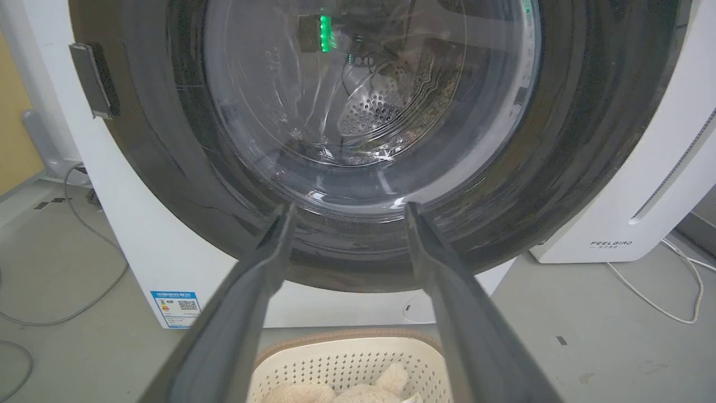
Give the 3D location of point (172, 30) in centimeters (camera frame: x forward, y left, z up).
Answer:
(22.6, 15.5, 14.0)

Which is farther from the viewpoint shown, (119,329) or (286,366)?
(119,329)

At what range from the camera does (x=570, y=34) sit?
0.237 meters

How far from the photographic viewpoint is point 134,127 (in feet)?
0.819

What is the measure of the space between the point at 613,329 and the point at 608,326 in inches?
0.47

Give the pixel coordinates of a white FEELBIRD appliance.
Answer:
(643,185)

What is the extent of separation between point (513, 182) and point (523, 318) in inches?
19.04

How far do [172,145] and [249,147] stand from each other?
75 millimetres

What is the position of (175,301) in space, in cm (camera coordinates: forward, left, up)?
(43.9, 29.1, -17.6)

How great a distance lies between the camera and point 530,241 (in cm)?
32.8

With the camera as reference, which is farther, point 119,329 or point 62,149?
point 62,149

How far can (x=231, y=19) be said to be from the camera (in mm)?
247

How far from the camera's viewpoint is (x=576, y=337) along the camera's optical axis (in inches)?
23.36

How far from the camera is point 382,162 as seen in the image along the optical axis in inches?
14.43

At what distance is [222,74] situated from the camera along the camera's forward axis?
27.0 cm

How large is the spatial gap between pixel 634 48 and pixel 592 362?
2.097 ft

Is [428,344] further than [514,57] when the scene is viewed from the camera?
Yes

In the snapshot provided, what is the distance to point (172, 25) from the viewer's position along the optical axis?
224mm
